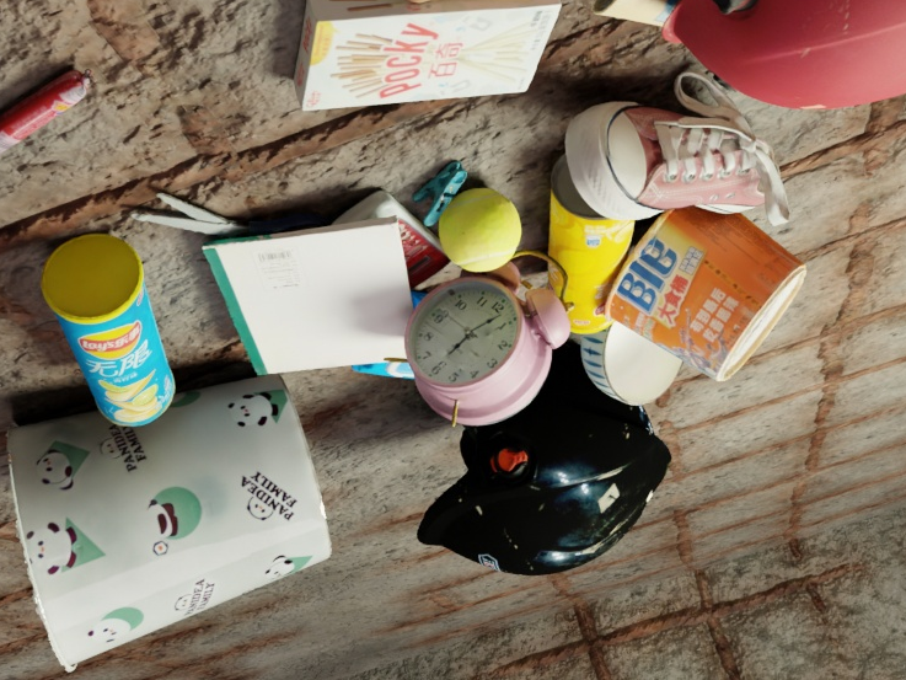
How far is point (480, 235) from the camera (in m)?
0.855
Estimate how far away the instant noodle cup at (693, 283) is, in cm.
96.0
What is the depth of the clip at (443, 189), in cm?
86.4
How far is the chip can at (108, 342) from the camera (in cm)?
88.9
